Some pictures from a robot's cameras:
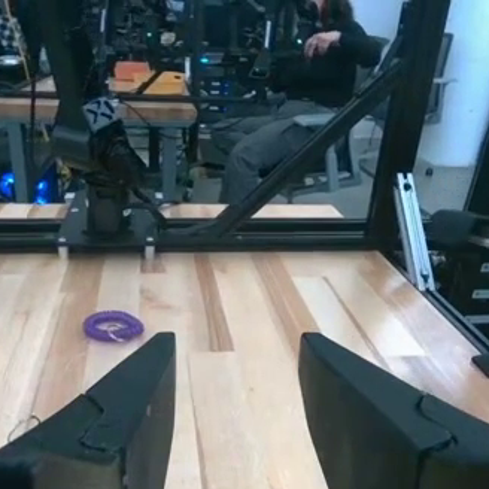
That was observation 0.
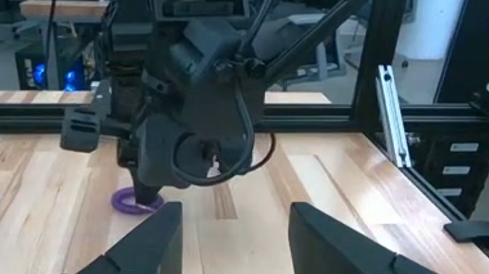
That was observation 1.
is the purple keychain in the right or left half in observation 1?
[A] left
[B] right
A
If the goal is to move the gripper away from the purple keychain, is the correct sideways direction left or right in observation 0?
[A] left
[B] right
B
